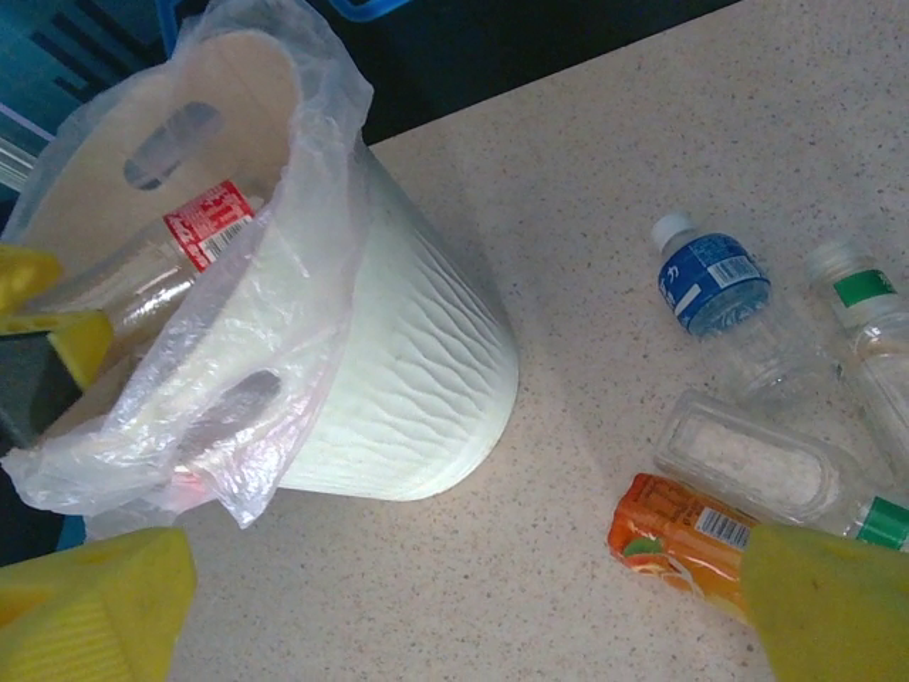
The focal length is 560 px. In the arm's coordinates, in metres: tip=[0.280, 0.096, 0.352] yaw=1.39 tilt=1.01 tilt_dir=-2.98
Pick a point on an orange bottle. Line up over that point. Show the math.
Orange bottle: at (682, 533)
Spot straight below the gripper: (701, 599)
Error right in the image ≈ -0.001 m
Error up in the image ≈ 0.035 m
Image right, in the arm's axes = (cos(yaw), sin(yaw)) = (cos(1.39), sin(1.39)) = (0.180, 0.984)
Image up, in the arm's axes = (-sin(yaw), cos(yaw)) = (-0.984, 0.180)
Move = error right * image right + error up * image up = -0.001 * (0.180, 0.984) + 0.035 * (-0.984, 0.180) = (-0.035, 0.005) m
Target = tip + move = (0.280, 0.096) + (-0.035, 0.005) = (0.245, 0.101) m
Distance to move = sqrt((-0.035)^2 + 0.005^2) = 0.035 m
Lined up before moving (within 0.02 m)? 0.035 >= 0.02, so no
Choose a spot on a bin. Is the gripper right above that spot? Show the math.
Bin: at (414, 385)
Spot straight below the gripper: (701, 599)
Error right in the image ≈ -0.132 m
Error up in the image ≈ 0.123 m
Image right, in the arm's axes = (cos(yaw), sin(yaw)) = (cos(1.39), sin(1.39)) = (0.180, 0.984)
Image up, in the arm's axes = (-sin(yaw), cos(yaw)) = (-0.984, 0.180)
Move = error right * image right + error up * image up = -0.132 * (0.180, 0.984) + 0.123 * (-0.984, 0.180) = (-0.145, -0.108) m
Target = tip + move = (0.280, 0.096) + (-0.145, -0.108) = (0.135, -0.012) m
Distance to move = sqrt((-0.145)^2 + (-0.108)^2) = 0.181 m
Lined up (within 0.02 m)? 0.181 >= 0.02, so no
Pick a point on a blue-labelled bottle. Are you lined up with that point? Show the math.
Blue-labelled bottle: at (710, 277)
Spot straight below the gripper: (701, 599)
Error right in the image ≈ 0.047 m
Error up in the image ≈ 0.196 m
Image right, in the arm's axes = (cos(yaw), sin(yaw)) = (cos(1.39), sin(1.39)) = (0.180, 0.984)
Image up, in the arm's axes = (-sin(yaw), cos(yaw)) = (-0.984, 0.180)
Move = error right * image right + error up * image up = 0.047 * (0.180, 0.984) + 0.196 * (-0.984, 0.180) = (-0.184, 0.082) m
Target = tip + move = (0.280, 0.096) + (-0.184, 0.082) = (0.096, 0.178) m
Distance to move = sqrt((-0.184)^2 + 0.082^2) = 0.201 m
Lined up (within 0.02 m)? 0.201 >= 0.02, so no
